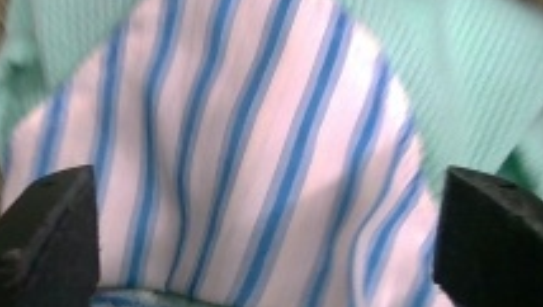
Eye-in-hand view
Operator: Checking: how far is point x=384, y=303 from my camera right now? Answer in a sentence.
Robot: It's roughly 12 cm from the lens.
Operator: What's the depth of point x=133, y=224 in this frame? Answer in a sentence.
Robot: Point x=133, y=224 sits about 13 cm away.
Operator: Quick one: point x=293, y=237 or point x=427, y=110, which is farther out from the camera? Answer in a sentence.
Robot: Point x=427, y=110 lies farther out.
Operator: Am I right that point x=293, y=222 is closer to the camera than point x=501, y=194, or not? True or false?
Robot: False
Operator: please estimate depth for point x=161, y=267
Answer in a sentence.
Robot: Point x=161, y=267 sits about 13 cm away.
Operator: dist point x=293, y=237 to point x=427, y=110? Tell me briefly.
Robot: approx 5 cm
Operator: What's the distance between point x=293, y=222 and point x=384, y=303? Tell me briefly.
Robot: roughly 3 cm
